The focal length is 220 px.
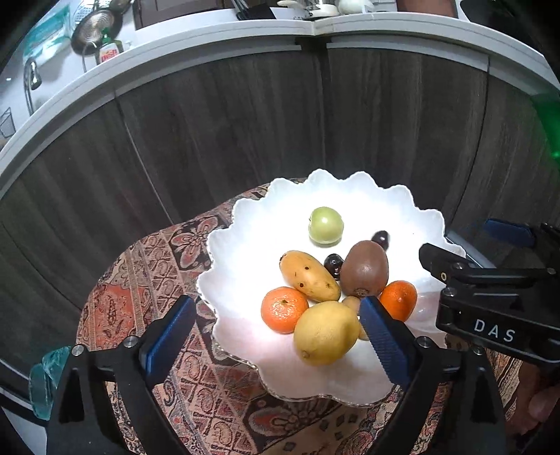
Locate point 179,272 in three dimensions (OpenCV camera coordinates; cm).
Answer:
(-14.6, 5.1, 29.2)

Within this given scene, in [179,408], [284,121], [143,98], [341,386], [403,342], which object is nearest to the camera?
[403,342]

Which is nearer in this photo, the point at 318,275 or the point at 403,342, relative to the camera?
the point at 403,342

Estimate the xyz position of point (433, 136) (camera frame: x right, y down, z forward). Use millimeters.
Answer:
(270, -175, 270)

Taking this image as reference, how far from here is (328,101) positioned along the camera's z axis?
1.460 ft

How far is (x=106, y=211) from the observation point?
1.115 ft

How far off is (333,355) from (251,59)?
1.626 ft

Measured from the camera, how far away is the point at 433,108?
23.7 centimetres

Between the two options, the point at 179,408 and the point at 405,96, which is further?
the point at 405,96

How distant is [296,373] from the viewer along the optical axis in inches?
6.14

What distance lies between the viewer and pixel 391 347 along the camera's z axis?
7.1cm

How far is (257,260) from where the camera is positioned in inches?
10.68

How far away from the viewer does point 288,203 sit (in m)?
0.299

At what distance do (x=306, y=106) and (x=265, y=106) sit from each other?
0.377 feet

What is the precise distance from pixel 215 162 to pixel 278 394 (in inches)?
17.01

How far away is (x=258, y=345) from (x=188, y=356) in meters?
0.094

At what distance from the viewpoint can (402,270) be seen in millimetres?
234

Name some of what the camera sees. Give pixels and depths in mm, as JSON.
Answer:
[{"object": "patterned tabletop", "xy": [147, 266], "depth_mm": 305}, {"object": "lemon", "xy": [326, 333], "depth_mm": 153}]
